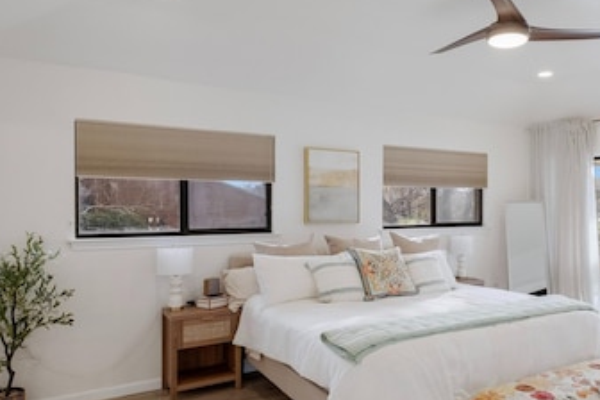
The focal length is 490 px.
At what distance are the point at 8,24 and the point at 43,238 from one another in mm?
1343

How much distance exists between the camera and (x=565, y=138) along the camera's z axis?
491 cm

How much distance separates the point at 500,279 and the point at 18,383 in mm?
4415

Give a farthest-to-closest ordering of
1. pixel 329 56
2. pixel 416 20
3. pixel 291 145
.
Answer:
pixel 291 145, pixel 329 56, pixel 416 20

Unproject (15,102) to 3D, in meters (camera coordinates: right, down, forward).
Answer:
(-1.78, -0.63, 3.65)

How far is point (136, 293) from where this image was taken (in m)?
3.89

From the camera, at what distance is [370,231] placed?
4605mm

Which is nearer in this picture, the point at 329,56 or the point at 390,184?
the point at 329,56

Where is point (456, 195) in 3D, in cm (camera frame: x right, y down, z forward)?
(175, -5, 520)

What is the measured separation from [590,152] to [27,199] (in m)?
4.92

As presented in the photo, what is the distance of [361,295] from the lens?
351 centimetres

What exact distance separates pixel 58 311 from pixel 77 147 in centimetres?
112

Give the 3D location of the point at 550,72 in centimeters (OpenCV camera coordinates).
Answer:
(210, -107, 377)

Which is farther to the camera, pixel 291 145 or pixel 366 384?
pixel 291 145

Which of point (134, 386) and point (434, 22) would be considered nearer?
point (434, 22)

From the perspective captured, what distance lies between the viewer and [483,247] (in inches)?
204

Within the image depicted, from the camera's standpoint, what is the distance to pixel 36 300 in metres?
3.52

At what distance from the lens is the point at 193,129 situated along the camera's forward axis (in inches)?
158

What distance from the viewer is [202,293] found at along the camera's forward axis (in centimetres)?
401

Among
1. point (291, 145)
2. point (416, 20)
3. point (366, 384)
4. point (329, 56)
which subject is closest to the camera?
point (366, 384)

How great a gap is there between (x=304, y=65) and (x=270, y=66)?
0.84 ft

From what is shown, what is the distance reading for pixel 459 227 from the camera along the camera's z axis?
5100 mm

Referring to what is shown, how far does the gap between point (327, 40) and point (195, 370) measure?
8.82ft
